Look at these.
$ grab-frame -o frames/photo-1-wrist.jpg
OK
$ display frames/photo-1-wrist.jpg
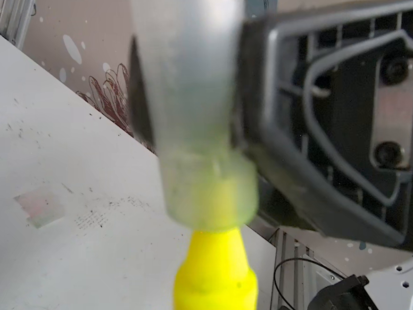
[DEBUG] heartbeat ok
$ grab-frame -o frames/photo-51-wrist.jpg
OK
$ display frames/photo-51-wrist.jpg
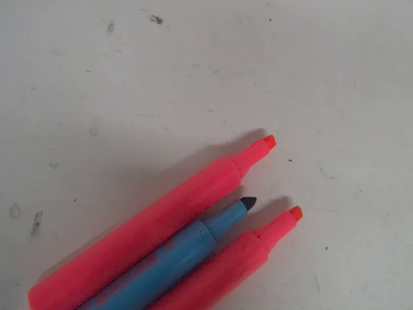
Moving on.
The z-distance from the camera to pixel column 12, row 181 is 13.6cm.
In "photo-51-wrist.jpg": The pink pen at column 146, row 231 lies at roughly 12.7cm from the camera.
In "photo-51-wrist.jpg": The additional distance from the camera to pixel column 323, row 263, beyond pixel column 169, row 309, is 2.6cm.
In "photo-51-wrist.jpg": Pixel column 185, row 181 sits 14.7cm from the camera.
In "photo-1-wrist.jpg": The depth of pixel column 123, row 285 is 37.6cm.
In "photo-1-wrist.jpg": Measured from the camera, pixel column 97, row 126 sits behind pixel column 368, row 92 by 51.8cm.
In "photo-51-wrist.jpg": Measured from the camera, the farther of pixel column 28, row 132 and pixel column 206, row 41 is pixel column 206, row 41.
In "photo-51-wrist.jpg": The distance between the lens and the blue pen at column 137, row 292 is 12.0cm.
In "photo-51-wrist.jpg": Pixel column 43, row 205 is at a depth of 13.5cm.
